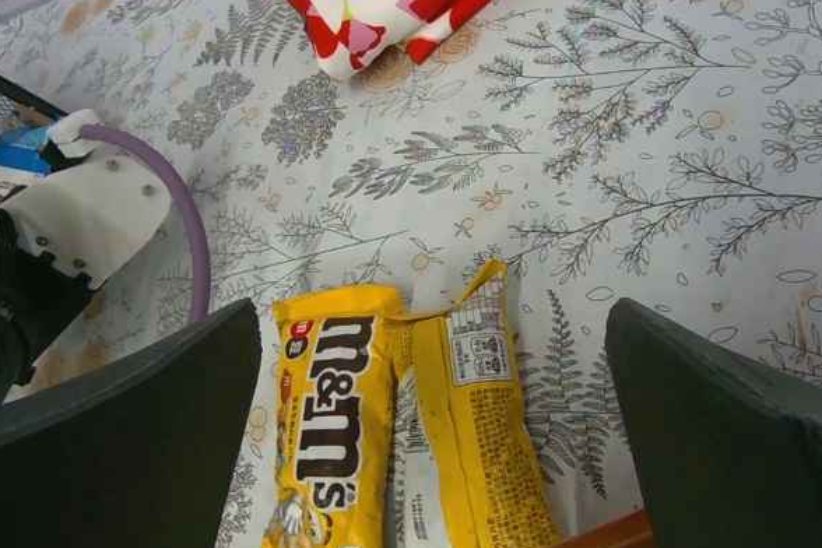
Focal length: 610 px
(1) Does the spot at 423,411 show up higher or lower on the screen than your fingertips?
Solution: lower
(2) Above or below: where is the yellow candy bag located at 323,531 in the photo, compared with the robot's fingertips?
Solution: below
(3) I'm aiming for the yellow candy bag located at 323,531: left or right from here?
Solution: left
